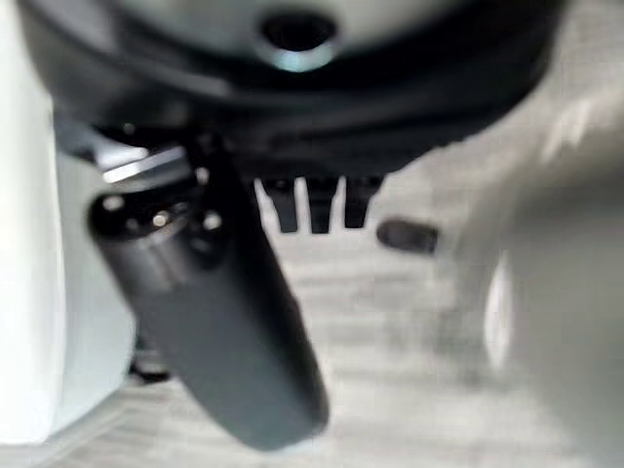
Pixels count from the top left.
The distance from the camera to the surface at <55, 190> is 17.3 inches.
From where the picture was taken, the surface at <278, 146> is about 2.5 inches away.
The distance of the surface at <55, 190> from the surface at <278, 146> is about 21.0 inches.
Depth-wise, the surface at <456, 340> exceeds the surface at <416, 109> by 20.3 inches.
The camera sees the surface at <210, 372> at a depth of 3.1 inches.
Measured point to point, the surface at <210, 372> and the surface at <181, 397> are 35.5 inches apart.
The z-distance from the camera to the surface at <88, 214> is 2.5 inches.
distance from the surface at <88, 214> to the surface at <416, 109> is roughly 2.8 inches
